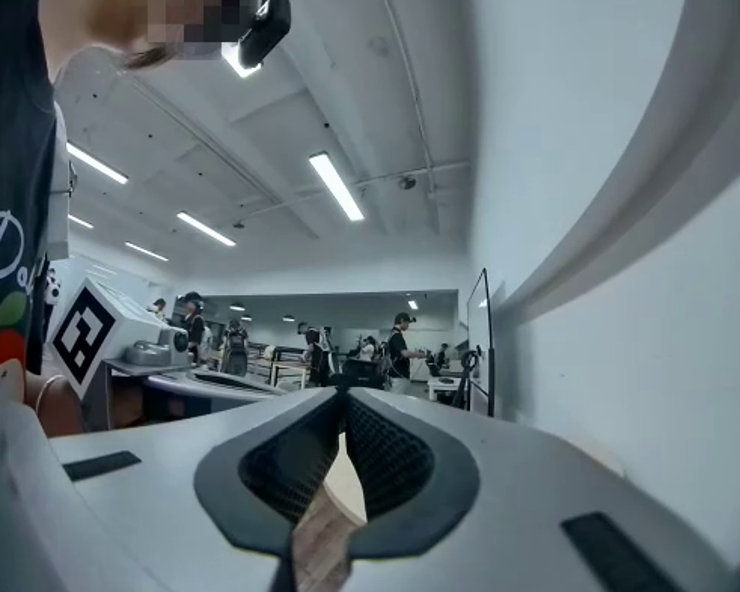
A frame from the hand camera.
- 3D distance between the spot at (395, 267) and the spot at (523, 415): 3.0 meters
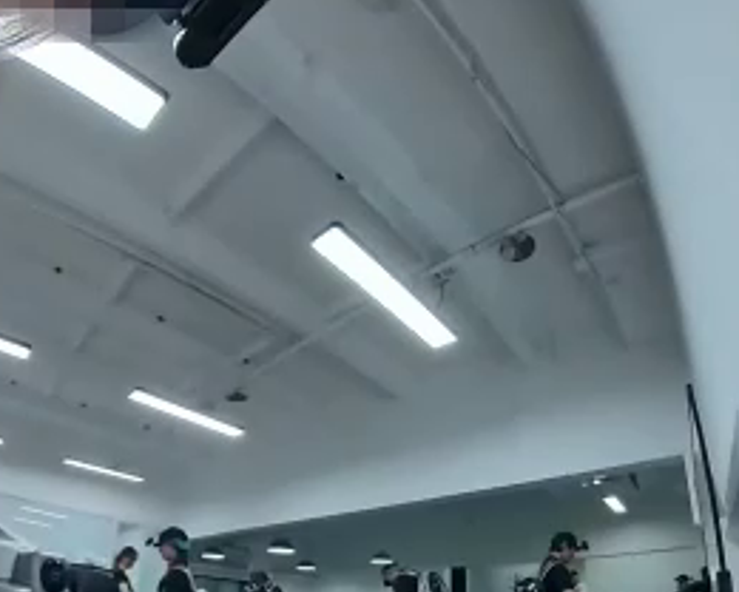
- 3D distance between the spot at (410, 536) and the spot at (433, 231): 4.3 meters
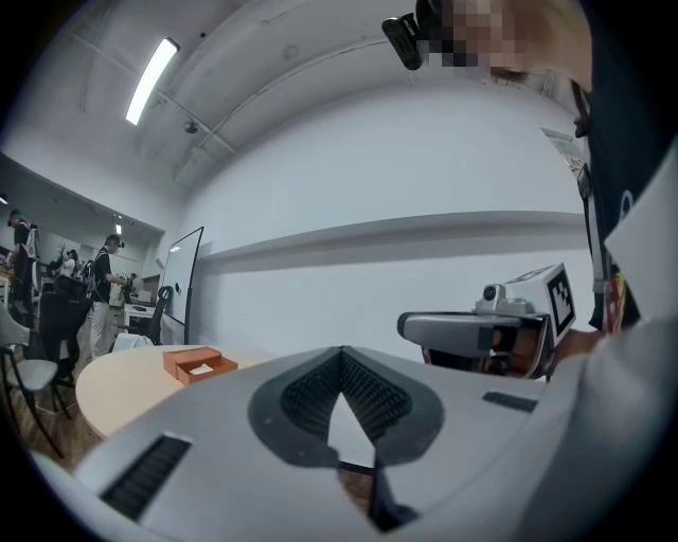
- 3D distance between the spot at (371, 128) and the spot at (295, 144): 0.7 meters
